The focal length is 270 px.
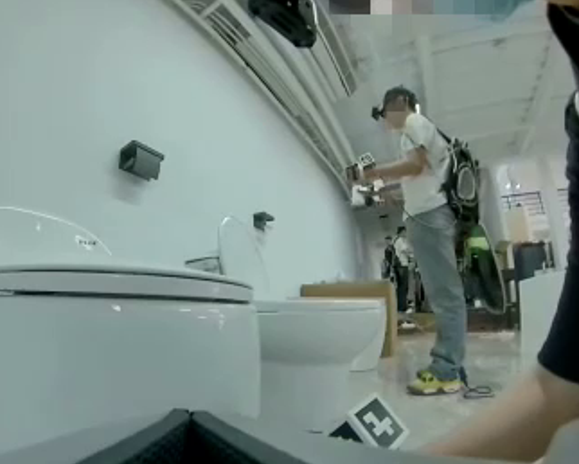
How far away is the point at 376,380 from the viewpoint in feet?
4.894

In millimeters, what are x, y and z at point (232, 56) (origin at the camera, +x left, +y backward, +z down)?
(388, -2197, -1527)

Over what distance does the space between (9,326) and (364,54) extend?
353.8 centimetres

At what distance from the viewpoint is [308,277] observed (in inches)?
116.20

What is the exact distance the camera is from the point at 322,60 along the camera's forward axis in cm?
262.2

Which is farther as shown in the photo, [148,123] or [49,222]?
[148,123]

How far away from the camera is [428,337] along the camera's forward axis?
3.709 metres

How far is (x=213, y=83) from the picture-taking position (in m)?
1.890

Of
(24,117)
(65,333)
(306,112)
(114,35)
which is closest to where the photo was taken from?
(65,333)

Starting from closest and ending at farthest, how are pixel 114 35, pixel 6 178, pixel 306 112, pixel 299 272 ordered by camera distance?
1. pixel 6 178
2. pixel 114 35
3. pixel 299 272
4. pixel 306 112

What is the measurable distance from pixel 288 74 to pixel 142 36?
1530mm

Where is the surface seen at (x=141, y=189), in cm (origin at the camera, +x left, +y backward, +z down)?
(64.4, -109.8, -21.2)

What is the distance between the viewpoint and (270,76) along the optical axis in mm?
2660

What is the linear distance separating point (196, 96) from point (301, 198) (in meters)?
1.709

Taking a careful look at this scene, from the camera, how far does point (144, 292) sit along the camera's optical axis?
165 mm

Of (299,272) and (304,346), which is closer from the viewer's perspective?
(304,346)

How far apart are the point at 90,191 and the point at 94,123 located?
1.048 feet

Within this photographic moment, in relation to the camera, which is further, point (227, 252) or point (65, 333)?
point (227, 252)

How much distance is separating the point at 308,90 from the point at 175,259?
243.7cm

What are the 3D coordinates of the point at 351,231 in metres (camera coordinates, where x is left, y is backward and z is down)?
(-1.217, -5.618, -0.028)

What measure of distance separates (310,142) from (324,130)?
247 millimetres

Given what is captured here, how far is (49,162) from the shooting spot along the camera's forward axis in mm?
713

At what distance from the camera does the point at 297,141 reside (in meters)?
3.462
